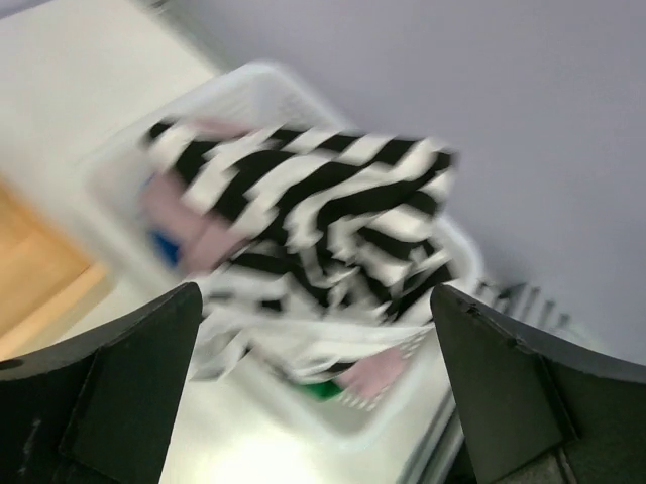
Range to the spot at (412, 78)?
Roughly 47.2 centimeters from the viewpoint.

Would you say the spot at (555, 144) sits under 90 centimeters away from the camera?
yes

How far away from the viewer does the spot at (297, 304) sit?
29.1 centimeters.

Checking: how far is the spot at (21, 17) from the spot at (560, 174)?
Approximately 67.0 centimeters.

